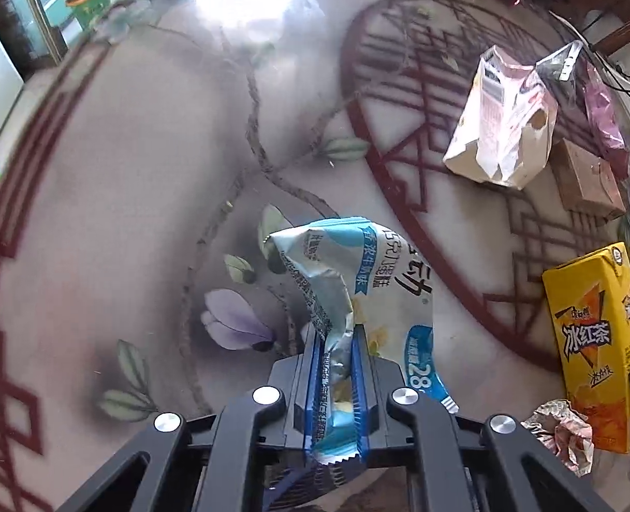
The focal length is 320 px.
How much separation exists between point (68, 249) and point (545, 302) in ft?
0.942

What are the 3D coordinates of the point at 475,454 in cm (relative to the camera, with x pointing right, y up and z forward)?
(3.9, -4.9, 6.0)

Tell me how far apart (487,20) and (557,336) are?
0.359 m

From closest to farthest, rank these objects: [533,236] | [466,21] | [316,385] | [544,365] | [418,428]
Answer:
[418,428], [316,385], [544,365], [533,236], [466,21]

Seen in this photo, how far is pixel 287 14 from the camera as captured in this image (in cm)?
20.1

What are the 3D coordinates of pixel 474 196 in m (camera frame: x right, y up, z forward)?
(0.098, 0.037, 0.178)

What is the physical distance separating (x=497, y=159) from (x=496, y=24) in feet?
0.919

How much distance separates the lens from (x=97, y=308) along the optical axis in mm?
128

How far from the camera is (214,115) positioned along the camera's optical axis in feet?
0.541

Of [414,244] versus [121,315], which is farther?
[414,244]

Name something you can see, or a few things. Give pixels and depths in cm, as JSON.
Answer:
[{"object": "blue-and-white snack wrapper", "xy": [362, 271], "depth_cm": 11.9}]

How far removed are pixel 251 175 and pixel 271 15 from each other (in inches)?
6.04

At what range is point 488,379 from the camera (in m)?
0.148

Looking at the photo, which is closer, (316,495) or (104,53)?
(316,495)

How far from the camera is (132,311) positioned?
13.1 centimetres

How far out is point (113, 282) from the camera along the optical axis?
0.133 meters

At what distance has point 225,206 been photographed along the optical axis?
0.498 feet

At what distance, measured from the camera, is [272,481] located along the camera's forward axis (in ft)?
0.394
